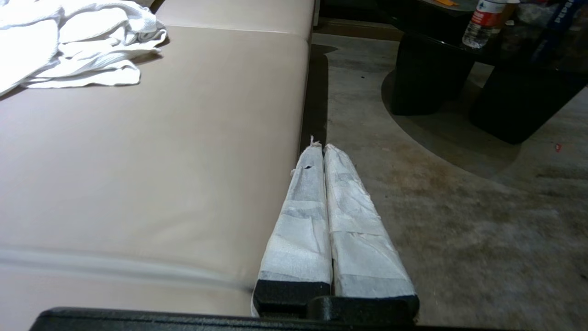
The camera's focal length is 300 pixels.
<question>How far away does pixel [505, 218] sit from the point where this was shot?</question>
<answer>about 96.1 cm</answer>
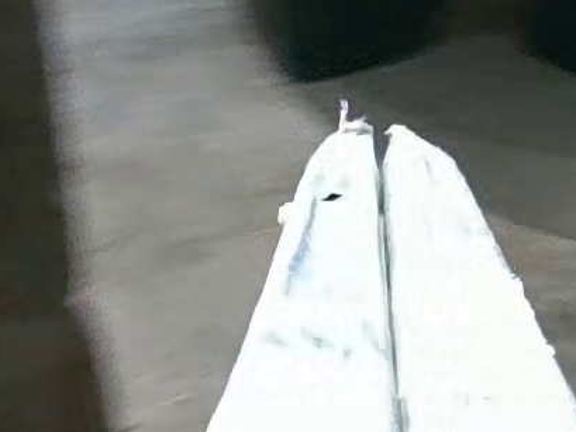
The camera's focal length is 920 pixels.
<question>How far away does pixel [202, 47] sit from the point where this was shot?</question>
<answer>about 125.1 cm</answer>
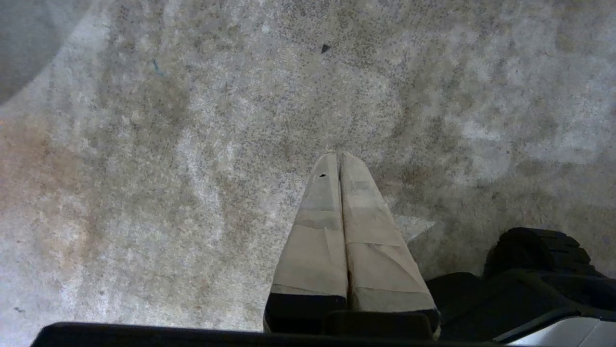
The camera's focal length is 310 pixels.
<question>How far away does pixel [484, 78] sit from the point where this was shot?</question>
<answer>about 45.3 cm</answer>
